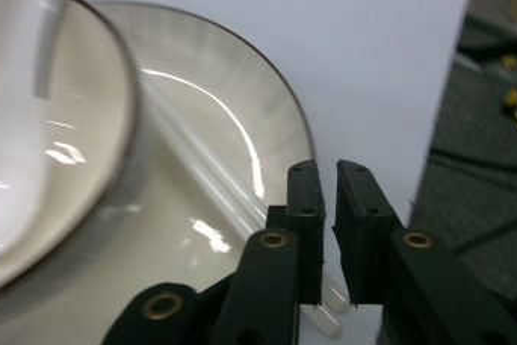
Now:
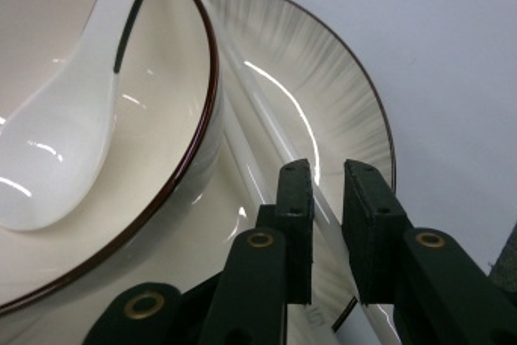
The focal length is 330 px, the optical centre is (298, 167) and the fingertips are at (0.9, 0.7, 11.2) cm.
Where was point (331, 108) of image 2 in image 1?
[249, 101]
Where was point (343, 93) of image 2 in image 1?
[255, 85]
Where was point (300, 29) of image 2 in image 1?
[207, 37]
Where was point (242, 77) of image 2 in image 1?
[167, 92]
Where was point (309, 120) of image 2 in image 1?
[235, 115]
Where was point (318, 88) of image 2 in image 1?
[234, 85]
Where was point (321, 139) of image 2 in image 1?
[250, 131]
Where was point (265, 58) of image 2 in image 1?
[184, 68]
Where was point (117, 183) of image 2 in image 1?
[66, 204]
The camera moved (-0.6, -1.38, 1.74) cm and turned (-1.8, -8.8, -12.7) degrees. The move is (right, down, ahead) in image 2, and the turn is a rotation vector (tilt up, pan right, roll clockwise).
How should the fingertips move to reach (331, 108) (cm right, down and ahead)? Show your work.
Same point in image 1: (249, 101)
Lens distortion: small
Without the rotation = (249, 101) rotated by (1.8, 8.8, 12.7) degrees = (316, 87)
Disparity in y = 87 - 108 = -21 px
Pixels from centre = 87 - 167 = -80 px
Depth = (focal length * move down - pixels from centre * move ahead) / disparity = (330 * (-1.38) - (-80) * 1.74) / (-21) = (-455.4 - (-139.2)) / (-21) = -316.2 / (-21) = 15.1 cm
Right of the camera = (x - centre x) * depth / focal length = (331 - 298) * 15.1 / 330 = 1.5 cm
Down from the camera = (y - centre y) * depth / focal length = (108 - 167) * 15.1 / 330 = -2.7 cm
Offset = (right, down, depth) - fingertips = (1.5, -2.7, 15.1) - (0.9, 0.7, 11.2) = (0.6, -3.4, 3.9) cm
Is that point where the fingertips would close? no
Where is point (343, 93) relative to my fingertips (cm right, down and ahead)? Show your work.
Same point in image 1: (255, 85)
Lens distortion: small
Without the rotation = (255, 85) rotated by (1.8, 8.8, 12.7) degrees = (326, 72)
Disparity in y = 72 - 93 = -21 px
Pixels from centre = 72 - 167 = -95 px
Depth = (focal length * move down - pixels from centre * move ahead) / disparity = (330 * (-1.38) - (-95) * 1.74) / (-21) = (-455.4 - (-165.3)) / (-21) = -290.1 / (-21) = 13.8 cm
Right of the camera = (x - centre x) * depth / focal length = (343 - 298) * 13.8 / 330 = 1.9 cm
Down from the camera = (y - centre y) * depth / focal length = (93 - 167) * 13.8 / 330 = -3.1 cm
Offset = (right, down, depth) - fingertips = (1.9, -3.1, 13.8) - (0.9, 0.7, 11.2) = (1.0, -3.8, 2.6) cm
Is that point where the fingertips would close? no
